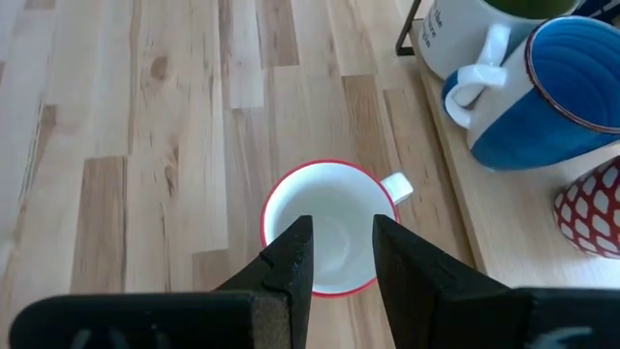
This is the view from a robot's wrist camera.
> How far across, left or right, is the blue mug at (572,87) from the jaws, in centimeters?
right 17.9
